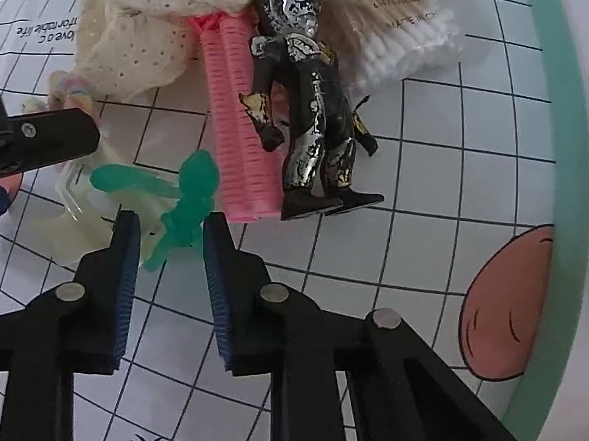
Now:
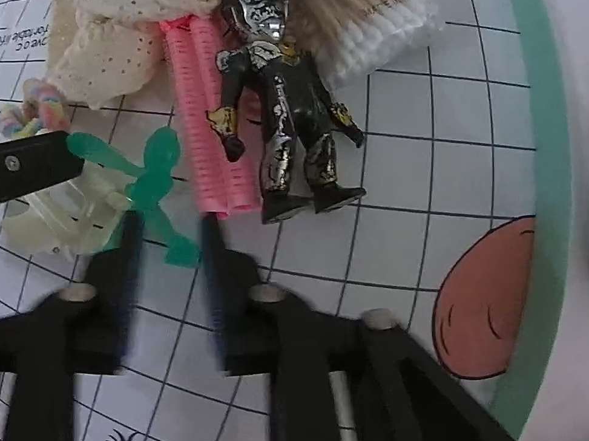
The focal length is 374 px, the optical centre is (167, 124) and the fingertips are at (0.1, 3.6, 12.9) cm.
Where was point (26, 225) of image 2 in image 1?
[58, 226]
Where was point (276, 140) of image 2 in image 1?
[309, 136]
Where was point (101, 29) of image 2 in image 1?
[133, 21]
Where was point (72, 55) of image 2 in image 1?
[103, 47]
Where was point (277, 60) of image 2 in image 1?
[315, 56]
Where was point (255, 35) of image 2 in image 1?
[291, 27]
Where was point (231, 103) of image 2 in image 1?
[265, 93]
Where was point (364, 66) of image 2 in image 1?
[383, 78]
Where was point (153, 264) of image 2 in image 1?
[177, 265]
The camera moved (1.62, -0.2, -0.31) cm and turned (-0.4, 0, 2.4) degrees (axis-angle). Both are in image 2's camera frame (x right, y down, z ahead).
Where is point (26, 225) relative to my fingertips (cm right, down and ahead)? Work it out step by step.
In image 1: (58, 226)
Lens distortion: too large to triangulate
Depth by eye ≈ 15.0 cm
Right of the camera ≈ -6.1 cm
Down from the camera ≈ 4.4 cm
From the fingertips = (right, down, depth) - fingertips = (-6.1, 4.4, 15.0) - (0.1, 3.6, 12.9) = (-6.2, 0.8, 2.1) cm
Between the fingers? no
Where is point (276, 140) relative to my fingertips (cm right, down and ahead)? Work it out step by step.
In image 1: (309, 136)
Lens distortion: too large to triangulate
Depth by eye ≈ 11.9 cm
Right of the camera = (x - centre x) * depth / focal length = (276 - 167) * 11.9 / 374 = 3.5 cm
Down from the camera = (y - centre y) * depth / focal length = (140 - 124) * 11.9 / 374 = 0.5 cm
From the fingertips = (right, down, depth) - fingertips = (3.5, 0.5, 11.9) - (0.1, 3.6, 12.9) = (3.4, -3.1, -1.0) cm
Between the fingers? no
